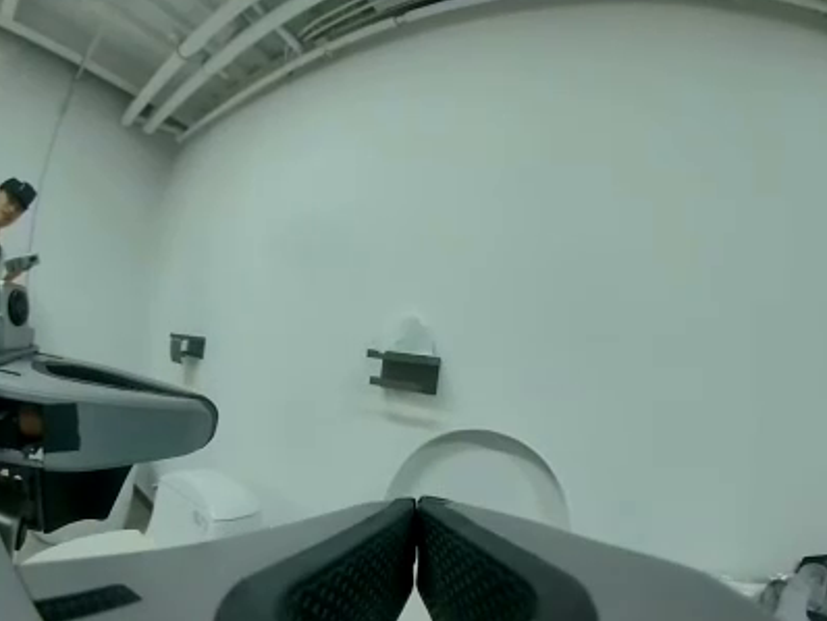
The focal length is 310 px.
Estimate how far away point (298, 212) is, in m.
1.142
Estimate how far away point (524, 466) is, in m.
0.530
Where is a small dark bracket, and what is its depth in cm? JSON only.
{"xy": [412, 372], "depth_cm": 80.2}
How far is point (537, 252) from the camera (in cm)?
75.1
